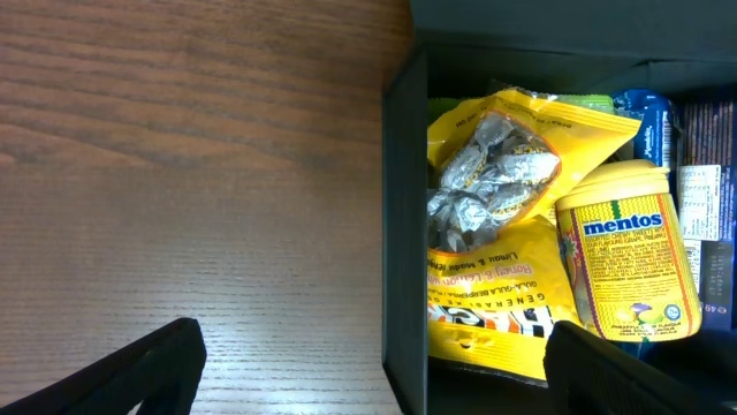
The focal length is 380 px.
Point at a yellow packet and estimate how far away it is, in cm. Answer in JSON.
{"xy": [500, 295], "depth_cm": 18.0}
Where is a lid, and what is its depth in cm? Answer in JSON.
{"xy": [648, 29], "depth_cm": 18.9}
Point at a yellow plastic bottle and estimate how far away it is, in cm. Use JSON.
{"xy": [638, 306], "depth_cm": 18.6}
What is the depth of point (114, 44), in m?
0.22
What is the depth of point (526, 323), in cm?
18.3
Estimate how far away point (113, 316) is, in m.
0.22
